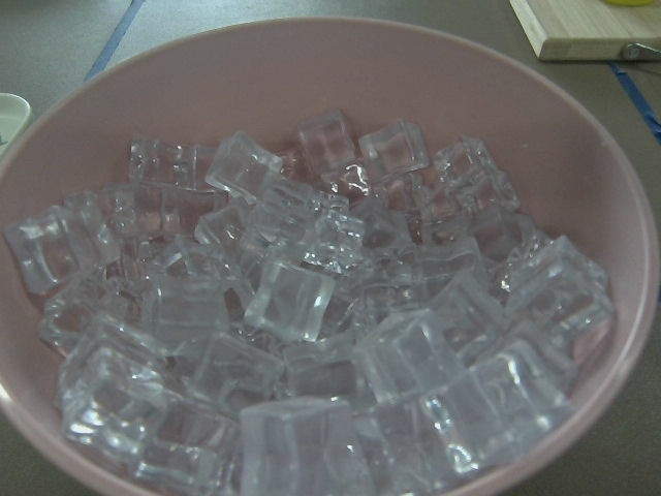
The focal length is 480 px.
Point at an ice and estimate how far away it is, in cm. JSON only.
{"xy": [242, 169], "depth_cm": 20.5}
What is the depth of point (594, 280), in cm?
14.8
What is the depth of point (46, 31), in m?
0.41
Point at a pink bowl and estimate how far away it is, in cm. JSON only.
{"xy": [255, 78], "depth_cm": 21.7}
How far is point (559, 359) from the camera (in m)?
0.13
